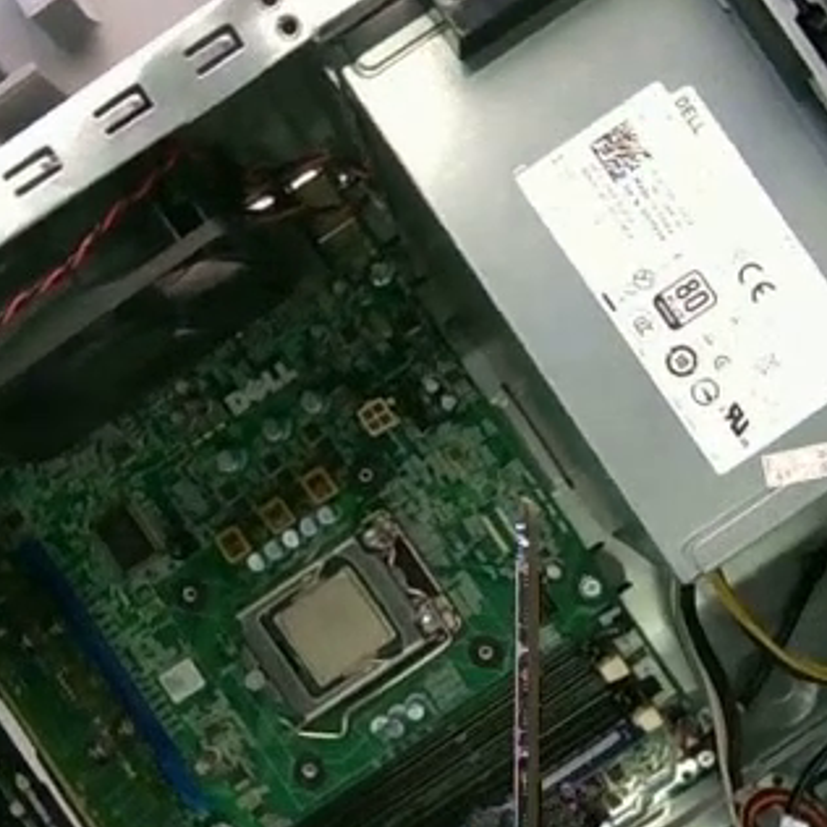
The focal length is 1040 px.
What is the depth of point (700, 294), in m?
0.22
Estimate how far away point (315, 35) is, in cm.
21.2
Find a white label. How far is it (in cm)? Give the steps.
Position in the image: (650, 200)
Opposite edges: (597, 123), (801, 421)
Size in pixels = √((801 − 597)² + (421 − 123)²) = 361 px
Real size ≈ 7.7 cm
Distance from the camera = focal length × real size / size in pixels = 1040 × 7.7 / 361 = 22.2 cm
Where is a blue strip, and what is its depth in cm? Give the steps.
Position in the image: (32, 553)
Opposite edges: (24, 540), (205, 813)
Size in pixels = √((205 − 24)² + (813 − 540)²) = 328 px
Real size ≈ 11.5 cm
Distance from the camera = focal length × real size / size in pixels = 1040 × 11.5 / 328 = 36.5 cm
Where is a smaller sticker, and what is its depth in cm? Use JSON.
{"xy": [812, 461], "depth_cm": 22.2}
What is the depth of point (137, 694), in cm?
36.2
